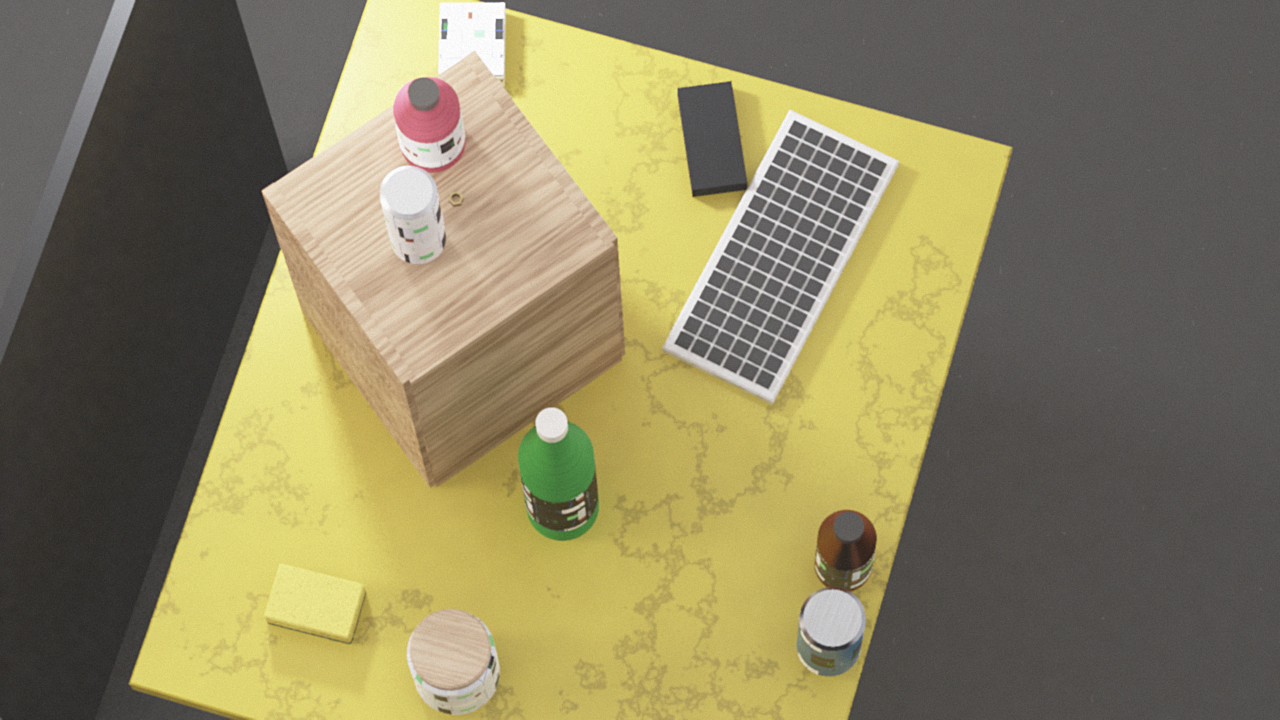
What's the camera's distance to the bottle at x=845, y=550? (in metres)
3.69 m
Compute the norm of the vector from the bottle at x=845, y=550 to the keyboard at x=780, y=257. (in metres)
0.37 m
Does the keyboard at x=780, y=257 sit beyond the 2.7 m mark from the camera? Answer yes or no.
yes
I'd like the distance from the camera to the can at x=830, y=631. (in metres)
3.67 m
Distance from camera to the sponge at x=315, y=604: does it exceed 6.5 m? Answer yes or no.
no
the depth at the spot at x=807, y=203? (in metres)
3.92 m
Is the spot at x=797, y=263 less than 8 m out from the lens? Answer yes or no.
yes
